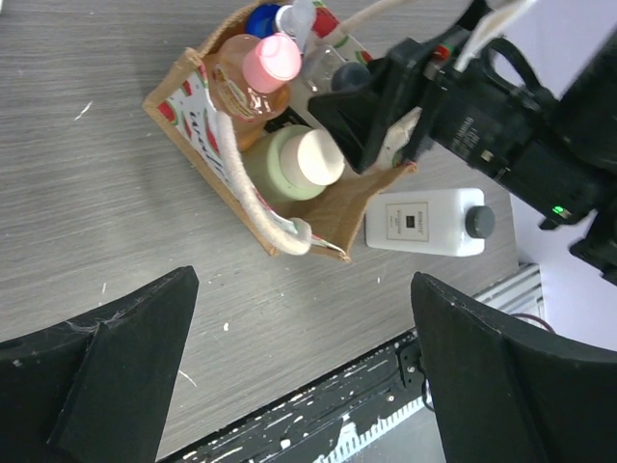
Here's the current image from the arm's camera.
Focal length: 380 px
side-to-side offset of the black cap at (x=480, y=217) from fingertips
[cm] Right by 18.2 cm
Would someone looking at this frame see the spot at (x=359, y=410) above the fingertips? No
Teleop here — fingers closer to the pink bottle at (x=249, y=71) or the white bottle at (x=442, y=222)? The pink bottle
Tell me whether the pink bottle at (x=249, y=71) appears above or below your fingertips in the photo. Above
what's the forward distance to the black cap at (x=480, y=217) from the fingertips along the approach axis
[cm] 18.2 cm
